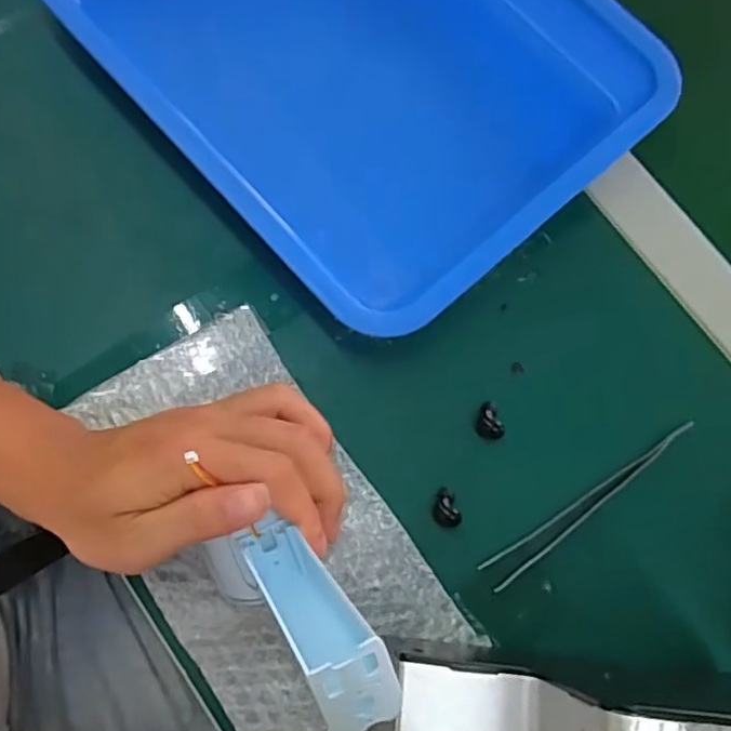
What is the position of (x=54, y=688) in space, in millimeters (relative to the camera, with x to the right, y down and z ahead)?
(-213, 222, 434)

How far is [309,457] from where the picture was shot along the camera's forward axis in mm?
288

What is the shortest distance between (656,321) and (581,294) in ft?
0.16

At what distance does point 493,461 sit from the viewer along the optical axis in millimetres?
370

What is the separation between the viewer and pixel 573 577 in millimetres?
363

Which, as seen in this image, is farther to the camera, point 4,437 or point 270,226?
point 270,226

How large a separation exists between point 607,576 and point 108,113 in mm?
398

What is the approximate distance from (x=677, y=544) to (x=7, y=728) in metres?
0.43

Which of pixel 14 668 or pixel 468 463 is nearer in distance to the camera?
pixel 468 463

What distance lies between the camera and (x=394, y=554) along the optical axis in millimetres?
343

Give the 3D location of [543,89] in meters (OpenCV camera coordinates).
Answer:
(0.119, -0.186, 0.472)

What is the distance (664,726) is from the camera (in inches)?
8.09

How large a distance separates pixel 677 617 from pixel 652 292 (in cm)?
18.7

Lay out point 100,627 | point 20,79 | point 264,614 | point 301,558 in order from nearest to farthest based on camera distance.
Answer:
1. point 301,558
2. point 264,614
3. point 20,79
4. point 100,627

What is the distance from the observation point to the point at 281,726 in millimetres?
321

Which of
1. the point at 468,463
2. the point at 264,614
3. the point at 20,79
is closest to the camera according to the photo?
the point at 264,614

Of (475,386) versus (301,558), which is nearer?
(301,558)

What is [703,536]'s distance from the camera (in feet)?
1.25

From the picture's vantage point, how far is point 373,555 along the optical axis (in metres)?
0.34

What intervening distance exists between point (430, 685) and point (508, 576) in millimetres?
103

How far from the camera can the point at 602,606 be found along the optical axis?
0.36 m

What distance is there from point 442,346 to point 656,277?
0.14 meters

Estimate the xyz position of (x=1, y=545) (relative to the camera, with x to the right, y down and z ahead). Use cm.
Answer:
(-24.6, 12.2, 43.0)
